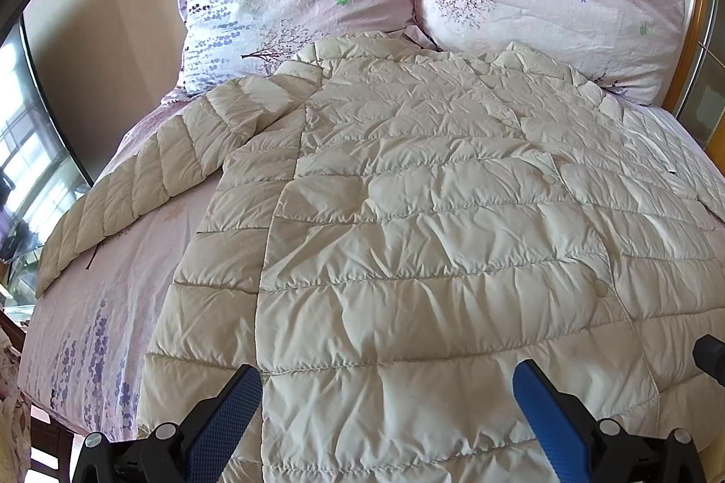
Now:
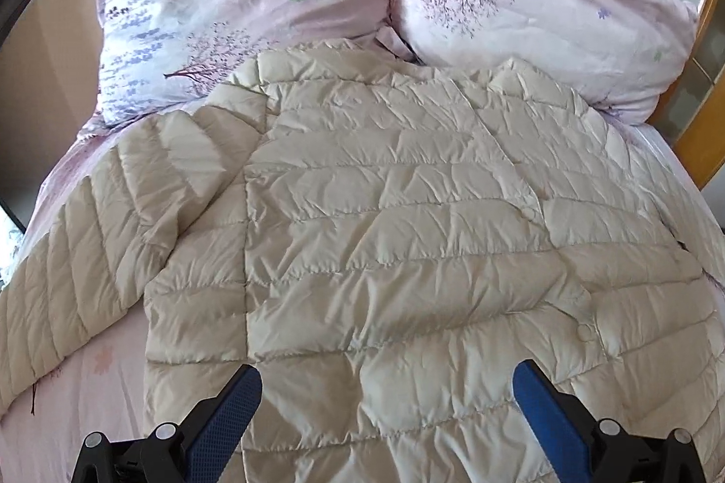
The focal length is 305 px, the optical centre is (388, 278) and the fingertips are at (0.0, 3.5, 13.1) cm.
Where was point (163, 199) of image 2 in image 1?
[246, 114]
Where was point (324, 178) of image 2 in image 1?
[359, 105]
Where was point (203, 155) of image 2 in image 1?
[276, 95]
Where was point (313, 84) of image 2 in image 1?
[356, 60]
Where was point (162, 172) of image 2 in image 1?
[245, 103]
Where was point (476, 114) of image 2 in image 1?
[478, 77]
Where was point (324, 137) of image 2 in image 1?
[362, 87]
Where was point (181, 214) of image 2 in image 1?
[260, 119]
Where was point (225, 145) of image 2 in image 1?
[293, 91]
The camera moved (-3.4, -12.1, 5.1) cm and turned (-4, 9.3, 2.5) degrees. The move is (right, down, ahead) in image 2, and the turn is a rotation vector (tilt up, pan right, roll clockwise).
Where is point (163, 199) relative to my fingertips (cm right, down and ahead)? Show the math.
In image 1: (246, 114)
Lens distortion: too large to triangulate
Depth by eye ≈ 16.2 cm
Right of the camera ≈ -15.4 cm
Down from the camera ≈ -5.5 cm
From the fingertips = (right, down, depth) − fingertips = (-15.4, -5.5, 16.2) − (0.0, 3.5, 13.1) = (-15.4, -9.0, 3.1) cm
Between the fingers? no
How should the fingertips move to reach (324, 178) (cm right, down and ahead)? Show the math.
In image 1: (359, 105)
Lens distortion: too large to triangulate
Depth by eye ≈ 19.4 cm
Right of the camera ≈ -4.3 cm
Down from the camera ≈ -6.7 cm
From the fingertips = (right, down, depth) − fingertips = (-4.3, -6.7, 19.4) − (0.0, 3.5, 13.1) = (-4.3, -10.2, 6.3) cm
Between the fingers? no
